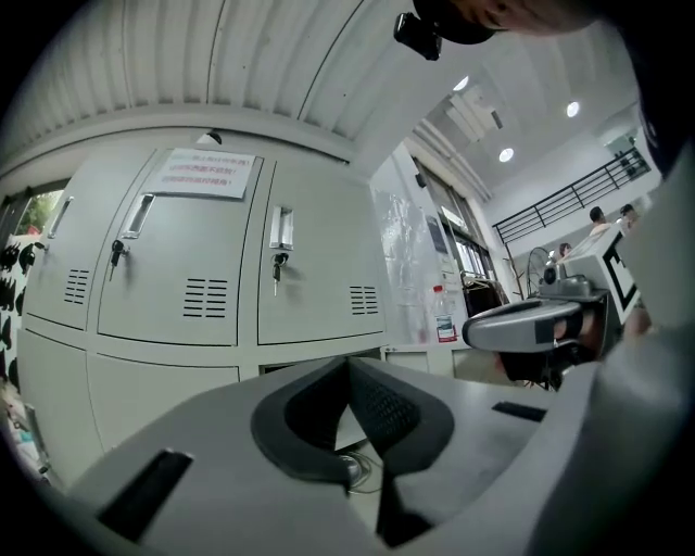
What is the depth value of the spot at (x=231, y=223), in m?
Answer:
about 0.261m
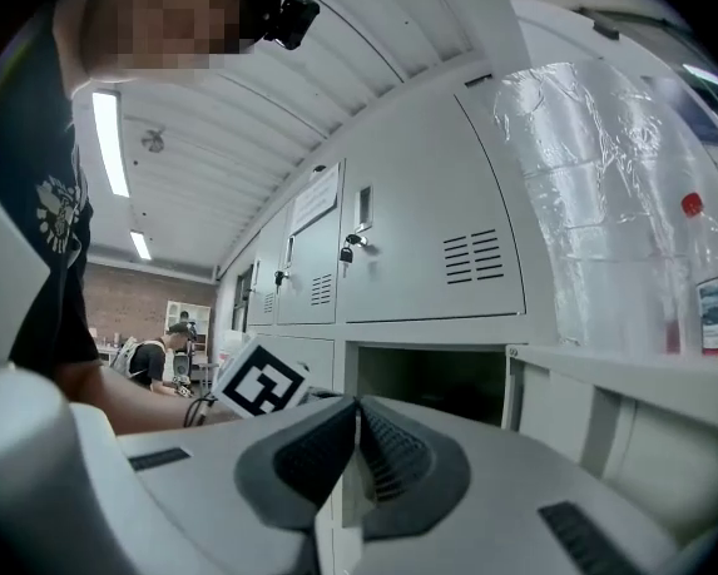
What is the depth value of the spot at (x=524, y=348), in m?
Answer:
about 0.128m
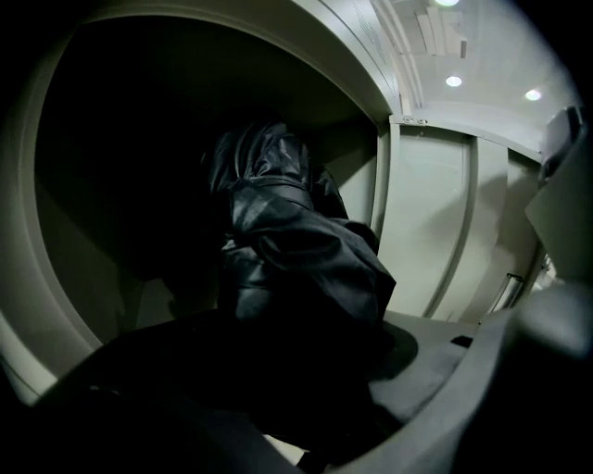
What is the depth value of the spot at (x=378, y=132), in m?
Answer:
about 0.127m
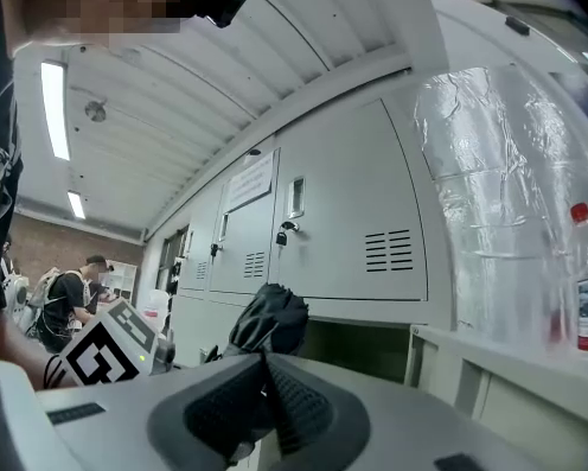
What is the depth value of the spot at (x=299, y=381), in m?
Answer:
about 0.067m
